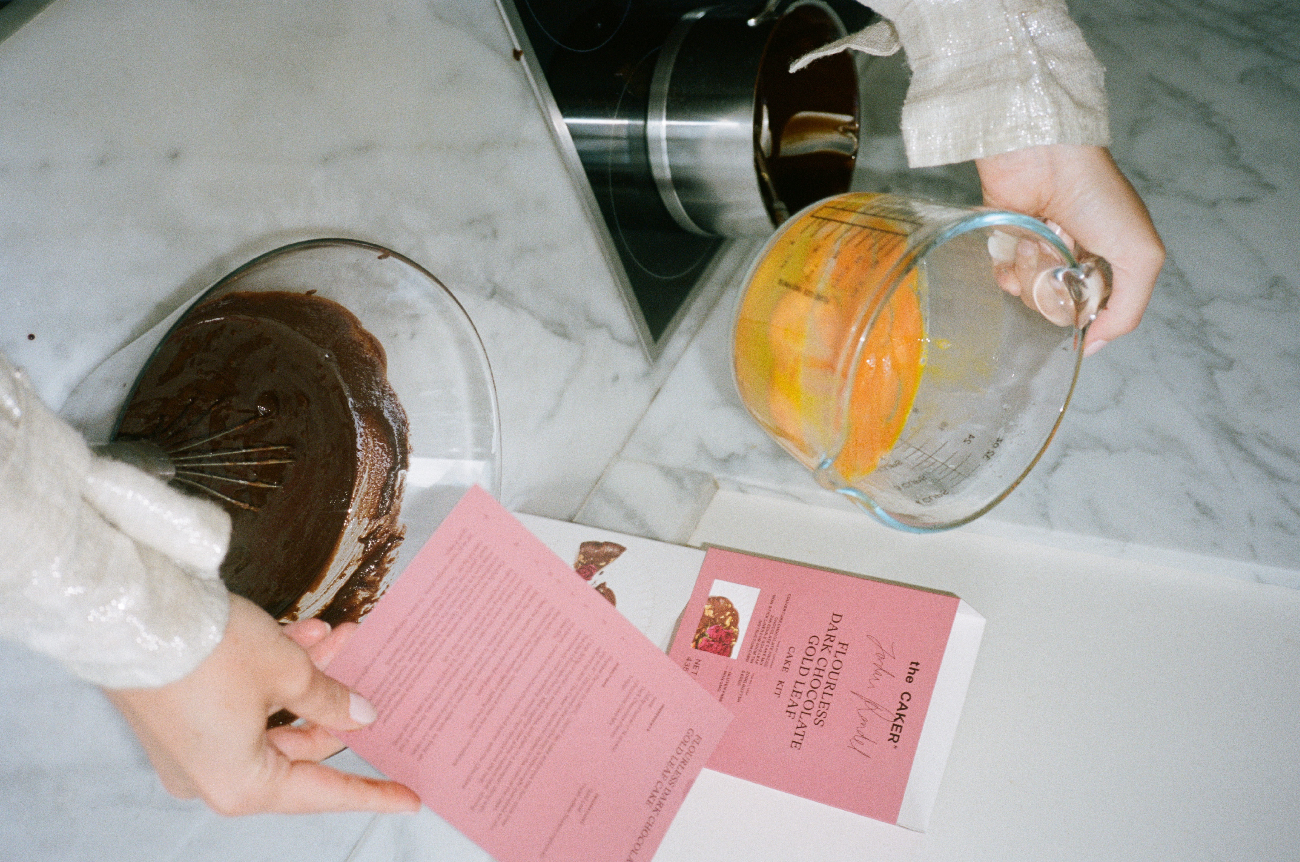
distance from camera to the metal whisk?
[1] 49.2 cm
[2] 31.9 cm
[1]
